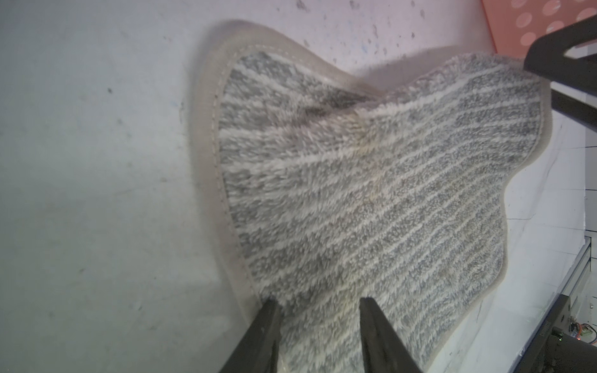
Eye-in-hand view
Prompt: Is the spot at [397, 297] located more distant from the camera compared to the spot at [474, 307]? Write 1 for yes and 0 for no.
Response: 0

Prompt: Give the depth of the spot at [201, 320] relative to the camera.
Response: ~8.3 cm

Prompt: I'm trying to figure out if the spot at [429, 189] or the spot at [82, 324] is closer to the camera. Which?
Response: The spot at [82, 324]

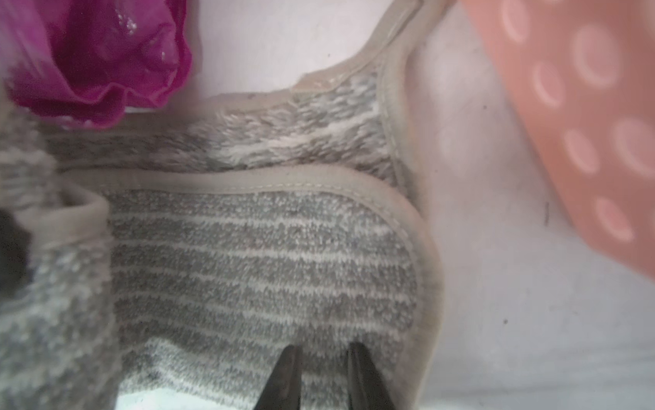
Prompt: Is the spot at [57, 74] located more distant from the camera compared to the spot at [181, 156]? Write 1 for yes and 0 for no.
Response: 0

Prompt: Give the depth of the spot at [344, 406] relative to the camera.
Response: ~9.1 cm

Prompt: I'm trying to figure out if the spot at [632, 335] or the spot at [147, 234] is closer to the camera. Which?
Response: The spot at [632, 335]

